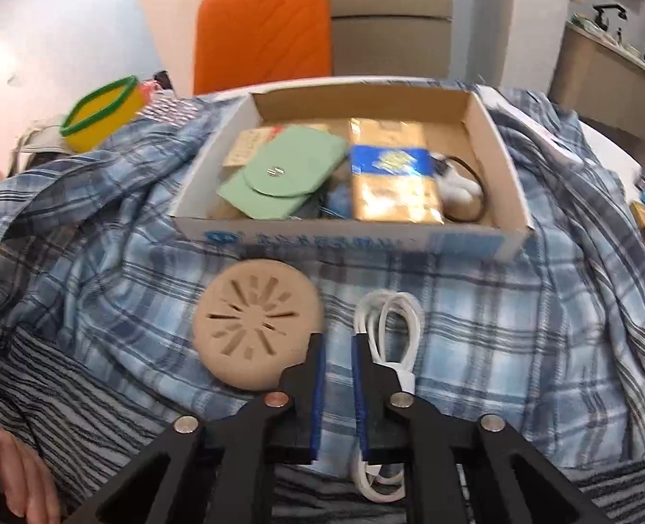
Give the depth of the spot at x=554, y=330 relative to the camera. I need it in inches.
The spot at x=554, y=330 sits about 5.5 inches away.
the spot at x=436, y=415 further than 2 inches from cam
Yes.
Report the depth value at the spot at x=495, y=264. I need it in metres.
0.168 metres or so.
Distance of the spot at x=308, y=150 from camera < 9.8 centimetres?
No.
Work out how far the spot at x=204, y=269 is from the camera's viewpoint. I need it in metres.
The spot at x=204, y=269 sits about 0.210 metres away.
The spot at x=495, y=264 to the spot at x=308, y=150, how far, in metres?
Roughly 0.158 metres in a straight line.
